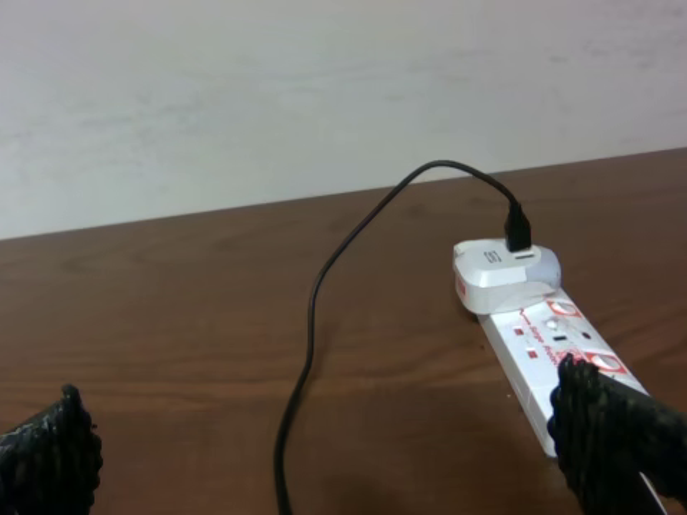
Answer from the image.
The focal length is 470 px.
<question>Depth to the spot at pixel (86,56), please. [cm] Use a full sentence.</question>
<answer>From the lens, the spot at pixel (86,56) is about 51.7 cm away.</answer>
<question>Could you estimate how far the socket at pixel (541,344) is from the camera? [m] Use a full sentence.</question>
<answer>The distance between the lens and the socket at pixel (541,344) is 0.310 m.</answer>
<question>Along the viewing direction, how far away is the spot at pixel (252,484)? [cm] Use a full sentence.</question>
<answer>The z-distance from the camera to the spot at pixel (252,484) is 27.3 cm.</answer>
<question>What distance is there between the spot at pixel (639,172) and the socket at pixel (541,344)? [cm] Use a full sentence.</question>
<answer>As the crow flies, the spot at pixel (639,172) to the socket at pixel (541,344) is 37.7 cm.</answer>
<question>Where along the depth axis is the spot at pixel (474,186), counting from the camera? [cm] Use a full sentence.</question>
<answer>In camera coordinates, the spot at pixel (474,186) has a depth of 59.4 cm.</answer>
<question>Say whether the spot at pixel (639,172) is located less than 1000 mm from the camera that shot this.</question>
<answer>Yes</answer>
